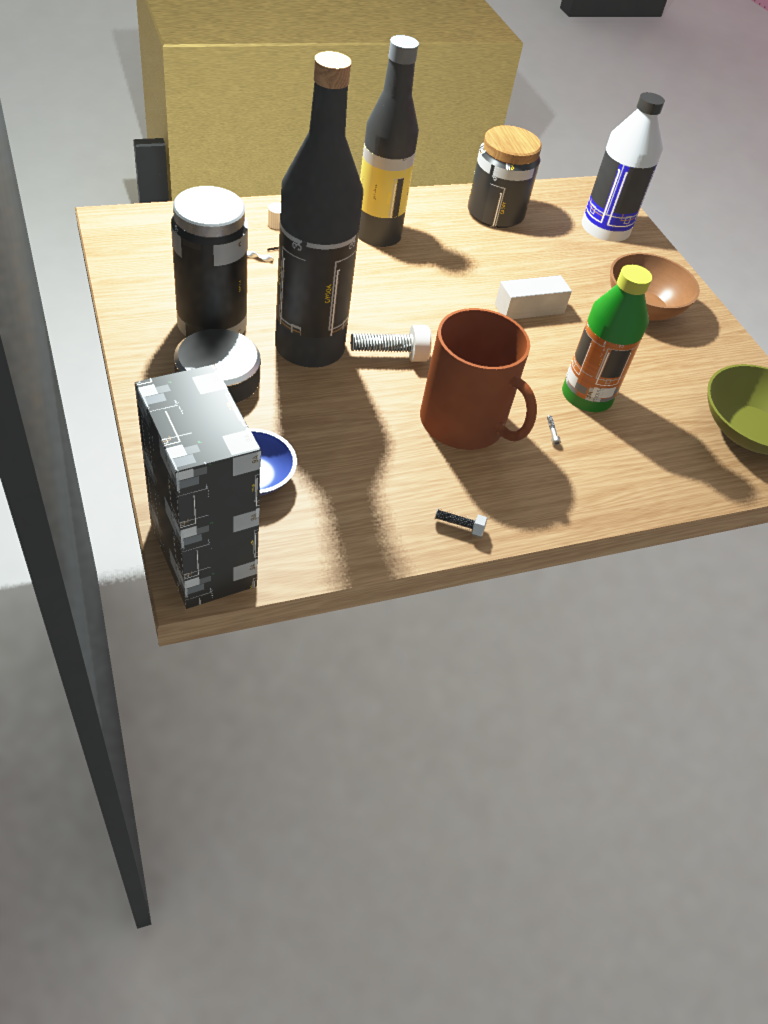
In this image, the mug at (474, 391) is behind pixel (238, 527) by roughly 151 mm.
From the viewpoint of this photo, the jar at (210, 260) is 856 mm away.
From where the picture was taken, the cap at (274, 215) is about 1078 mm away.
Measured from the camera, the bowl at (663, 284) is 1096 mm away.
From where the picture was taken, pixel (552, 427) is about 917 mm away.
From the viewpoint of this photo, pixel (594, 53) is 3401 mm away.
Depth-wise, of pixel (448, 739) and pixel (323, 295), the nearer is pixel (323, 295).
Relative to the camera, pixel (534, 804) sits at a depth of 1448 mm.
